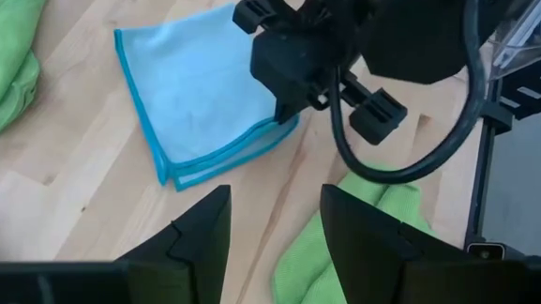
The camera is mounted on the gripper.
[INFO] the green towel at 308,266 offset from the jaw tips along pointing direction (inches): 6
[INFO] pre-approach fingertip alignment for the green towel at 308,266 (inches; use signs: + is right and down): (2, 7)
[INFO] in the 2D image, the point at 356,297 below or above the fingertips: below
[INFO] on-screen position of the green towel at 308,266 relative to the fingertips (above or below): below
